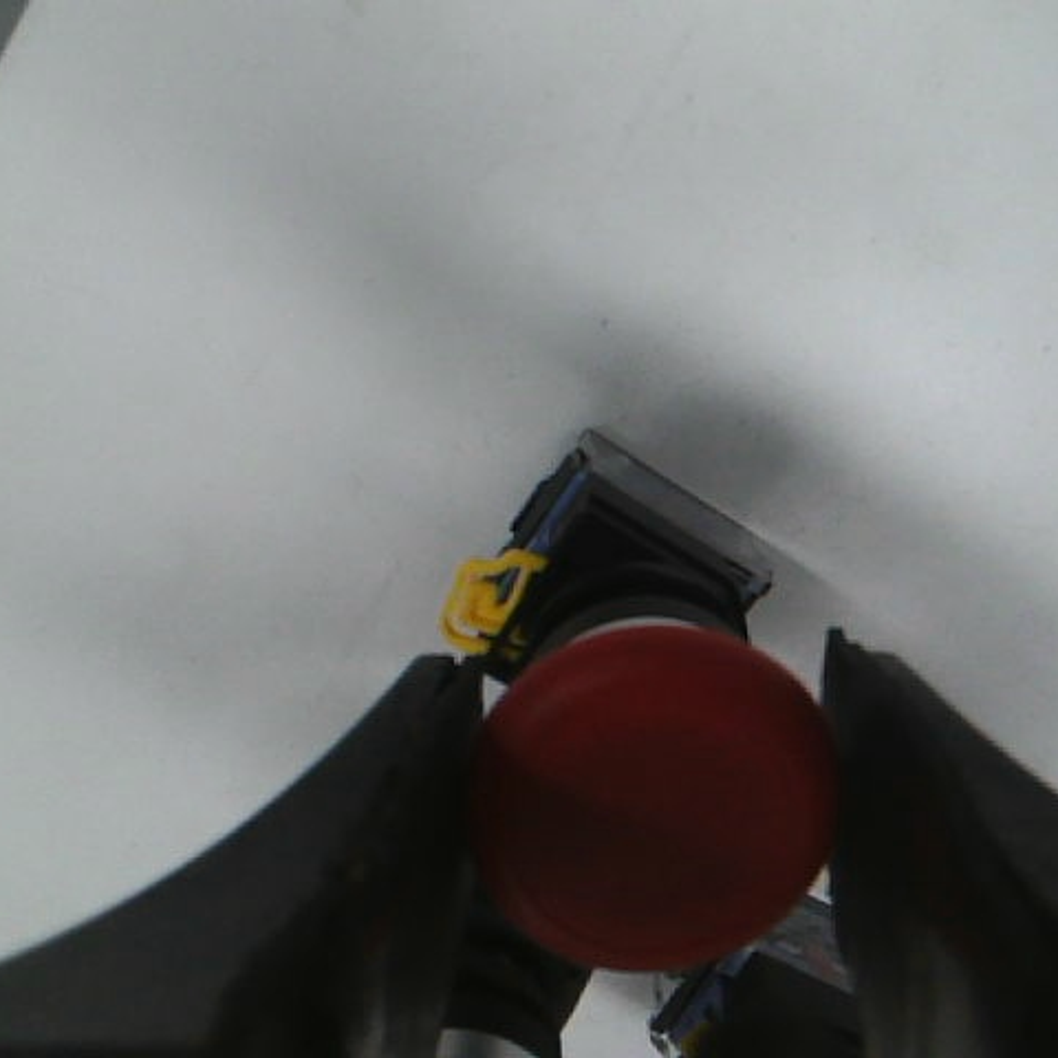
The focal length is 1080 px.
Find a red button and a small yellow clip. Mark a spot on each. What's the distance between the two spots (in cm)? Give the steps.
Red button: pixel (653, 814), depth ~ 10.8 cm
Small yellow clip: pixel (492, 585), depth ~ 15.7 cm
Gap in the image plane ~ 2.9 cm
Depth gap = 15.7 - 10.8 = 4.9 cm
Straight-line distance = sqrt(gap in the image plane**2 + depth gap**2) = sqrt(2.9**2 + 4.9**2) = 5.7 cm
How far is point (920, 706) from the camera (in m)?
0.10
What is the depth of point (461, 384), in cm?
17.1
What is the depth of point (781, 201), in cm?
16.7
